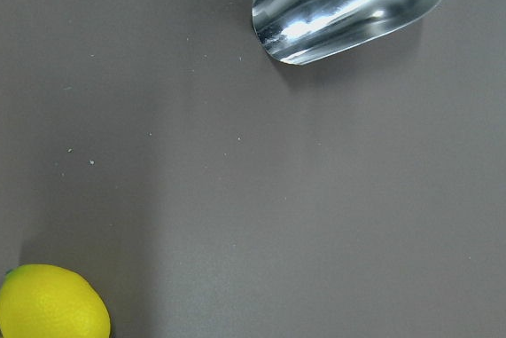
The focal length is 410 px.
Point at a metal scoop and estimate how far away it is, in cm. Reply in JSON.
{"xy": [316, 10], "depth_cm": 30.2}
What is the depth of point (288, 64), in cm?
32.5
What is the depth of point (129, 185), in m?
0.330
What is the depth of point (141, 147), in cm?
32.7
